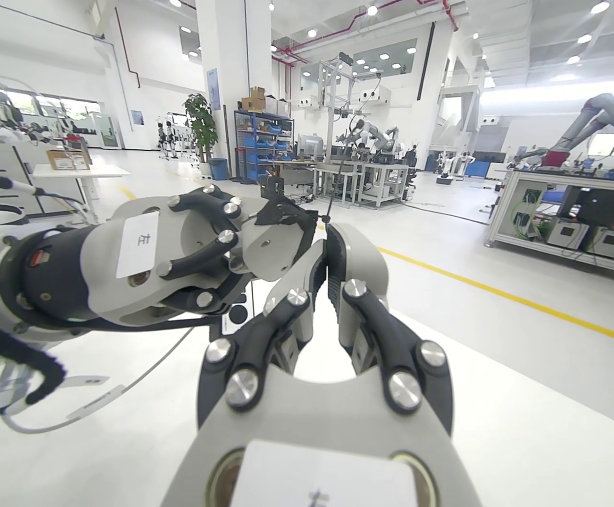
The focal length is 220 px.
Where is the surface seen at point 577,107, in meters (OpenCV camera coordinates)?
(5.186, -2.667, 4.369)

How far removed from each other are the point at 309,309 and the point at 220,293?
0.064 m

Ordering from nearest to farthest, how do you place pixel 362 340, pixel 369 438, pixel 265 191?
pixel 369 438 → pixel 362 340 → pixel 265 191

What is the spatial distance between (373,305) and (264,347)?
0.133 feet

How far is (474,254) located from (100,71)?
26.308 ft

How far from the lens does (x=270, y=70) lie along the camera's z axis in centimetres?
450.6

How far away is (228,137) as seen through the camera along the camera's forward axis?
443.8 centimetres

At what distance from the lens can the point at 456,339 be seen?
1263mm

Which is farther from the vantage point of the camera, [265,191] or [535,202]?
[265,191]

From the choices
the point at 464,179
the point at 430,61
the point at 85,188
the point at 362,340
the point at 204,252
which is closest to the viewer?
the point at 362,340

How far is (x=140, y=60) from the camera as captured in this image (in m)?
4.998

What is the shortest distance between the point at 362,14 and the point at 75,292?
7.311 m

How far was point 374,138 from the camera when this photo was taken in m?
3.720

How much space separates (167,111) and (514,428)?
25.064 feet

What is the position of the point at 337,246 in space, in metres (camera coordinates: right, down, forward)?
(0.006, 0.005, 0.109)

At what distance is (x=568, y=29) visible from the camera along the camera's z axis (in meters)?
3.939

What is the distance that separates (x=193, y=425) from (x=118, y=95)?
7.523 metres

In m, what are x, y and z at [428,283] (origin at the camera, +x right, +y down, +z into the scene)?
(0.870, 0.392, 1.799)

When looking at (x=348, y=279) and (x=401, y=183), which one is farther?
(x=401, y=183)

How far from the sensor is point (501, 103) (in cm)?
511.8

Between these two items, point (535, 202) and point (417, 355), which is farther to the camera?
point (535, 202)

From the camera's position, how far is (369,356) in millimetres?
73

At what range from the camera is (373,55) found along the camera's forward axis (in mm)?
5784
